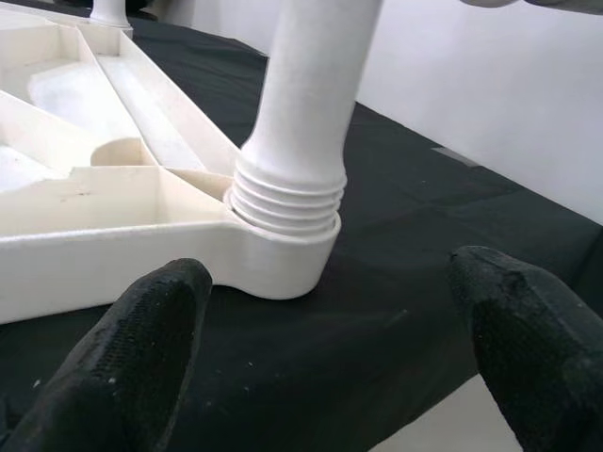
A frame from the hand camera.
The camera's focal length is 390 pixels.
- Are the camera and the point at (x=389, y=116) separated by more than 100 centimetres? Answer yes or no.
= no
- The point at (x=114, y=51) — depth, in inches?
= 20.9
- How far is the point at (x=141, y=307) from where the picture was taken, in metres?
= 0.071
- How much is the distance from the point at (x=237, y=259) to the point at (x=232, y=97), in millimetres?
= 385
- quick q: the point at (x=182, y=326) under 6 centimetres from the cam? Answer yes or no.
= no
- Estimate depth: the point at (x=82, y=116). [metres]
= 0.325
